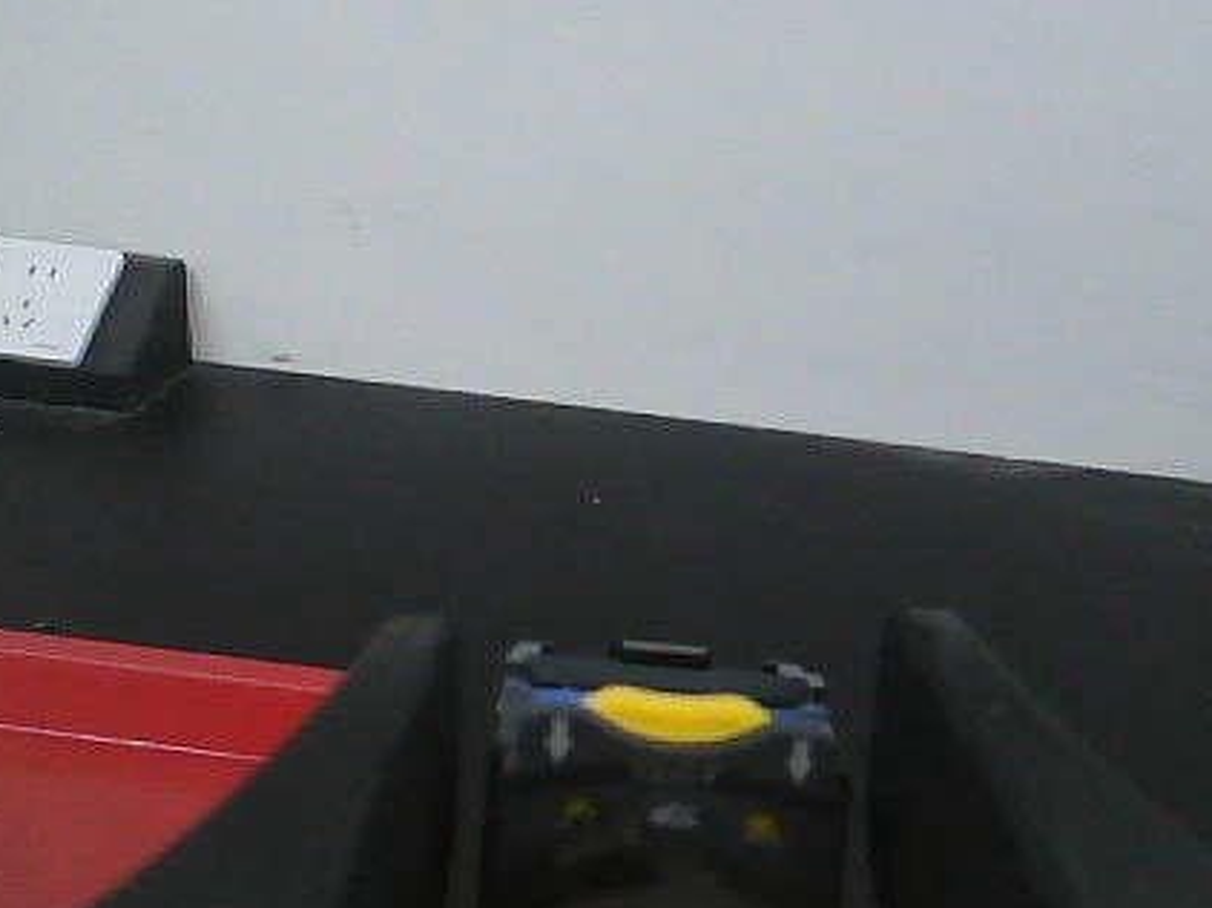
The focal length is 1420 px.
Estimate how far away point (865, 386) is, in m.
0.89
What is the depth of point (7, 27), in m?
0.85
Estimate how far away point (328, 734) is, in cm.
9.6
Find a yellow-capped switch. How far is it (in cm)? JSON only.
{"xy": [653, 714], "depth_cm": 10.7}
